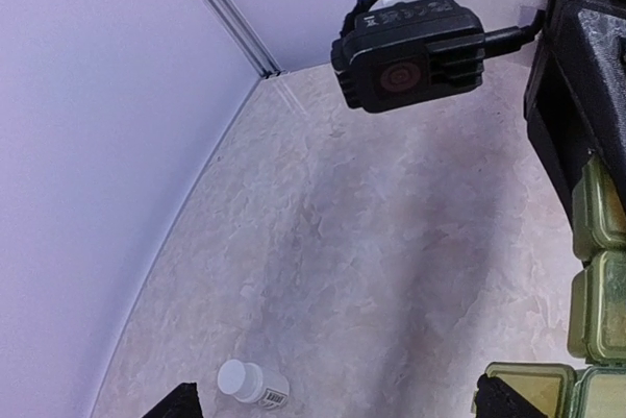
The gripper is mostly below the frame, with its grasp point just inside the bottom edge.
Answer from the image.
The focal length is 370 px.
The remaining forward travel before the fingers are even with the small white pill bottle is 112 mm.
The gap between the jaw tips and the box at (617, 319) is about 76 mm.
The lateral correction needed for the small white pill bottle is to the left.
